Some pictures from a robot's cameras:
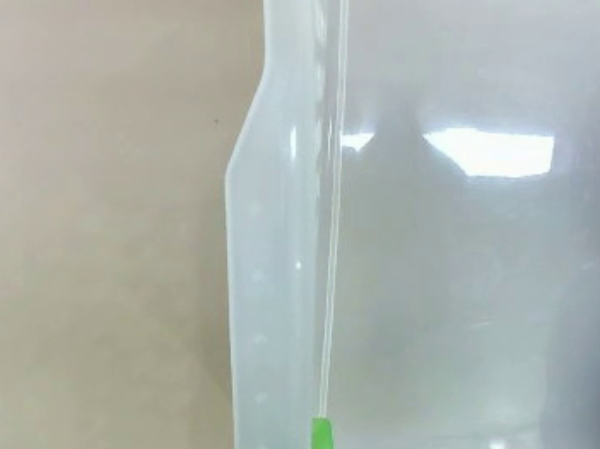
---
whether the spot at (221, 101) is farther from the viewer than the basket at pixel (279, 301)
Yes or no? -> yes
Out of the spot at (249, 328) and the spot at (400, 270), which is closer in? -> the spot at (249, 328)
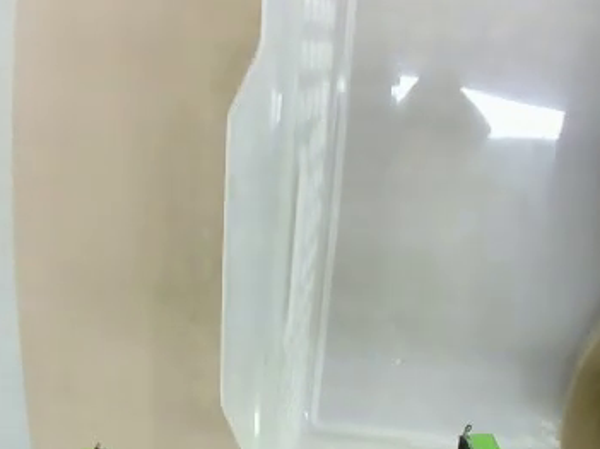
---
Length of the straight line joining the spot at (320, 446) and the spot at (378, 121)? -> about 12.3 centimeters
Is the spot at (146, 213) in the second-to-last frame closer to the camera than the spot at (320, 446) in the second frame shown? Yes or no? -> yes
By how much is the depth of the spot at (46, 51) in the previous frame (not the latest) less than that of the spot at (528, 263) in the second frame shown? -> 3.0 centimeters
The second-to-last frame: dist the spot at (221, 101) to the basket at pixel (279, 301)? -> about 9.6 centimeters
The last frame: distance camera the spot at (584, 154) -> about 18.9 centimeters
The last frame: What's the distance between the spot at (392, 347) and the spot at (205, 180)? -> about 8.8 centimeters
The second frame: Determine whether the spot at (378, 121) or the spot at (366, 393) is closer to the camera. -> the spot at (378, 121)
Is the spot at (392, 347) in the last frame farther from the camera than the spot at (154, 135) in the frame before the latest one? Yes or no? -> yes
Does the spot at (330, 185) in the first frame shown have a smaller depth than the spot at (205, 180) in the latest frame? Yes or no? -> yes
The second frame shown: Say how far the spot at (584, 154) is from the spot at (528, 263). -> about 4.2 centimeters
